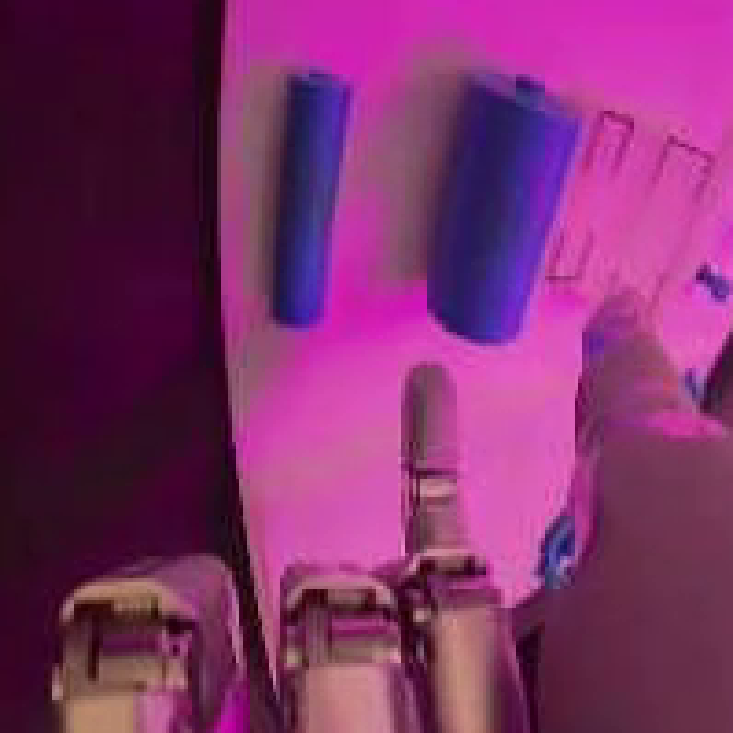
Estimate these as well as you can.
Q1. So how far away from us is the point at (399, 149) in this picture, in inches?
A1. 5.4 inches

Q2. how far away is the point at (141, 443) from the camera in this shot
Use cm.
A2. 14.5 centimeters

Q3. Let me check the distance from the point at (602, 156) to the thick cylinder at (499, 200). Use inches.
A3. 2.7 inches

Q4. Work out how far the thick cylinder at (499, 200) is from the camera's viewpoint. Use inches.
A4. 5.2 inches

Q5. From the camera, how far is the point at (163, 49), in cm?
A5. 10.3 centimeters

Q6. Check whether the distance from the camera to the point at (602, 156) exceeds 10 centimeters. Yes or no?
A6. Yes

